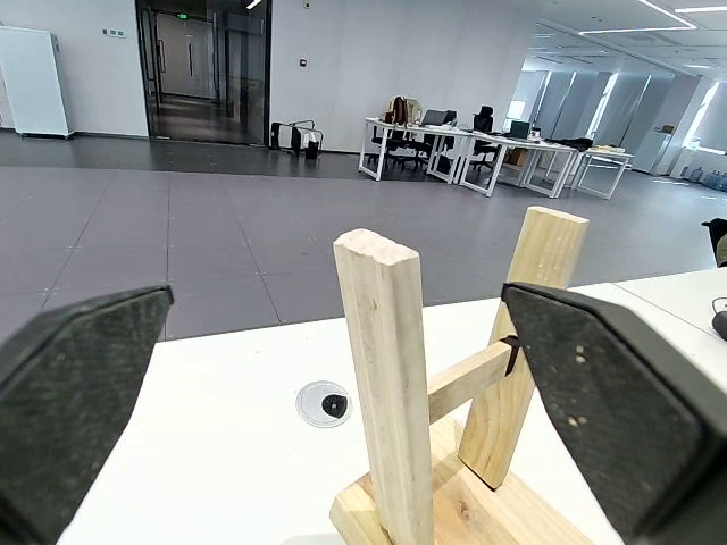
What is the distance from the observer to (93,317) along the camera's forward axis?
0.069 meters

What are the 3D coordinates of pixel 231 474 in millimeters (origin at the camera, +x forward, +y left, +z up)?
(287, 107, -156)

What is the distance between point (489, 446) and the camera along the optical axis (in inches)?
11.09

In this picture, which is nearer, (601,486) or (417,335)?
(601,486)

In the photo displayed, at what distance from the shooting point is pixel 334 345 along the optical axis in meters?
0.456

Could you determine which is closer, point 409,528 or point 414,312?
point 414,312

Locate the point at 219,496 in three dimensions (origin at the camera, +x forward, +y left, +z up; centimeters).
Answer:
(27.0, 11.0, -16.5)

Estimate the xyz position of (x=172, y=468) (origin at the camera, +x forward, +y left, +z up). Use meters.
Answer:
(0.284, 0.154, -0.150)

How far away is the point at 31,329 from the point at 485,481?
31.9 cm

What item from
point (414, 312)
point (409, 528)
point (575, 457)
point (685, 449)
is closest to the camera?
point (685, 449)

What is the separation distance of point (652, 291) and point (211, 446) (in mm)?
916

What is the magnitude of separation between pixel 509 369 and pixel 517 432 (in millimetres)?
59

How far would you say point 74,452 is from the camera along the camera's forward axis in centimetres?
6.2

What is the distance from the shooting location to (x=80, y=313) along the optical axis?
2.59 inches

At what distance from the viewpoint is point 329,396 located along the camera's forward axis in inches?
14.85

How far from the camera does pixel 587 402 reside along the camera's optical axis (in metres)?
0.066

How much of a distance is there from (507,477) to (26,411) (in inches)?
12.97

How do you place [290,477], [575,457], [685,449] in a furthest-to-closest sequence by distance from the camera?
1. [290,477]
2. [575,457]
3. [685,449]

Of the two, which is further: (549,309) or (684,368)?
(549,309)

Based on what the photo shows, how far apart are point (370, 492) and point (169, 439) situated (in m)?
0.183

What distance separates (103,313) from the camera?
0.072 m

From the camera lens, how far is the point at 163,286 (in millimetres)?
94
